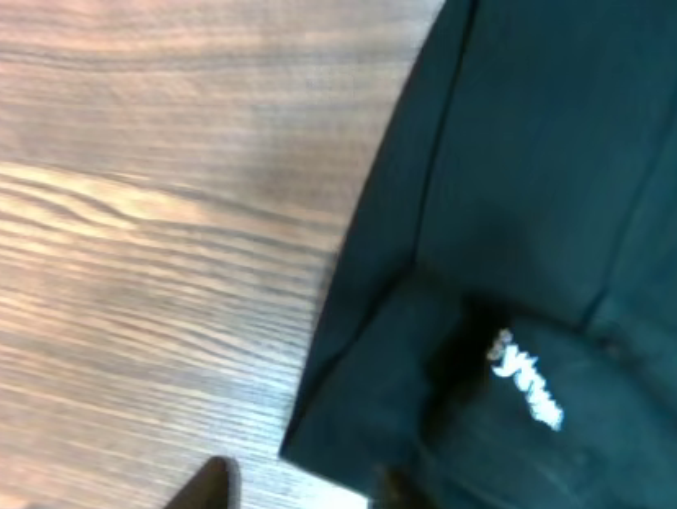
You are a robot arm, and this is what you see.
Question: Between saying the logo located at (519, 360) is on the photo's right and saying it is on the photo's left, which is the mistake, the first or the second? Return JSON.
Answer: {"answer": "the second"}

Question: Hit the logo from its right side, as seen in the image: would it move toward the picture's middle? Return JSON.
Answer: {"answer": "yes"}

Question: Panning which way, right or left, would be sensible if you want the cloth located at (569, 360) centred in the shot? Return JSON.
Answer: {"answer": "right"}

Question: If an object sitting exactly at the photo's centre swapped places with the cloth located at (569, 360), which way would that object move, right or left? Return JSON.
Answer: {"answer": "right"}

